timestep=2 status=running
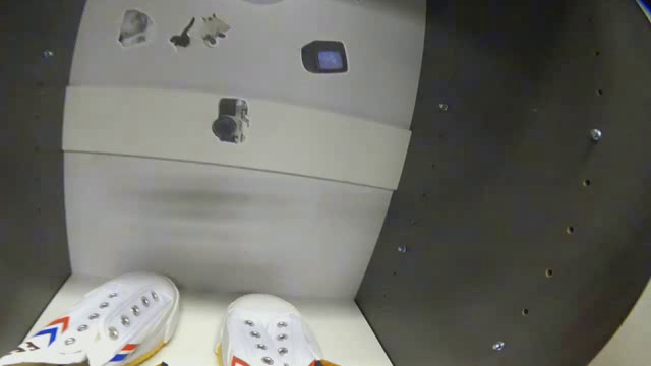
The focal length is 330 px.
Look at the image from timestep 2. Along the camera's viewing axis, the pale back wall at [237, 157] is 29.3 cm out.
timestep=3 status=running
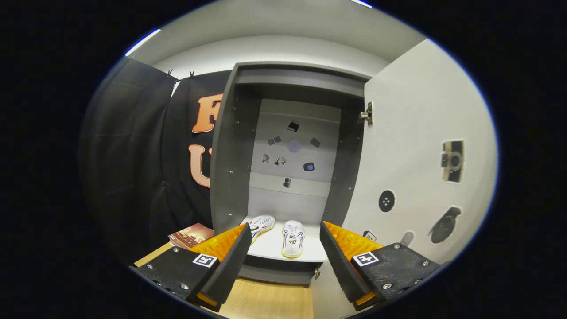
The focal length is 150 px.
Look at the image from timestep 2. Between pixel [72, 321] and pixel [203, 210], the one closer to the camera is pixel [72, 321].
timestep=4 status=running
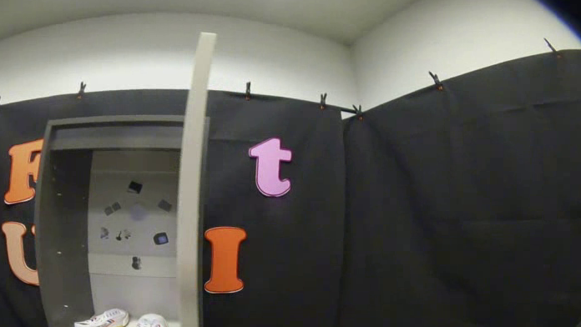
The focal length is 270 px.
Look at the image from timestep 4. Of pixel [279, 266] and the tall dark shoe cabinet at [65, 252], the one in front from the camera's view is the tall dark shoe cabinet at [65, 252].
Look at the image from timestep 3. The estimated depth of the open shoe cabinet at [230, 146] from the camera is 37.3 cm.
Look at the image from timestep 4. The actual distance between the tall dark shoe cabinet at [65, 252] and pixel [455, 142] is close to 123.5 cm.
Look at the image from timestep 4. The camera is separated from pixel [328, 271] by 106.5 cm.
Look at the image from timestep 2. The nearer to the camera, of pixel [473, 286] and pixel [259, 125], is pixel [473, 286].
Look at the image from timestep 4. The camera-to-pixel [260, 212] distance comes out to 104.2 cm.
